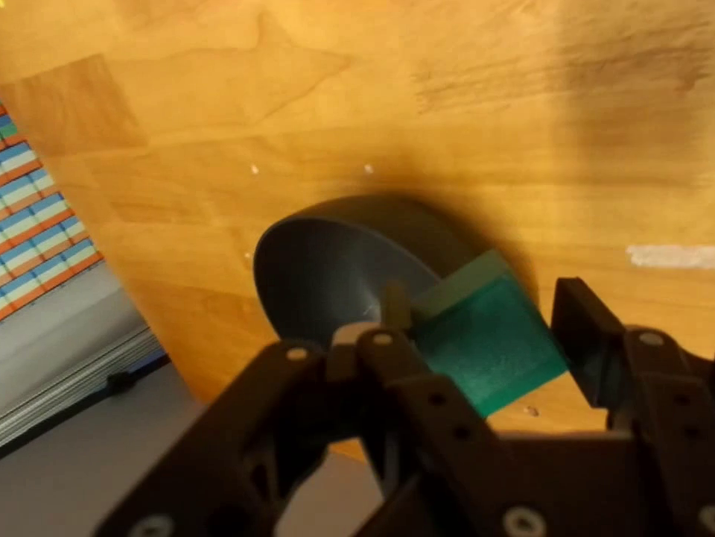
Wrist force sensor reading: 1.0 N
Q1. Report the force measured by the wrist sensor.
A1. 1.0 N

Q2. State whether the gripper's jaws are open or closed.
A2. The gripper's jaws are open.

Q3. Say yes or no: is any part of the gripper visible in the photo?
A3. yes

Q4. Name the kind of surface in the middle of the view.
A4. a wooden tabletop

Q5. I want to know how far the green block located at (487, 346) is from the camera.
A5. 14.2 cm

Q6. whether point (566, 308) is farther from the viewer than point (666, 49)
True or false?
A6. False

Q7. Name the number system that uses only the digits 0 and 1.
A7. binary

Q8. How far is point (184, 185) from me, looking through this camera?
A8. 46.5 cm

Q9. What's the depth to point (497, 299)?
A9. 14.4 cm

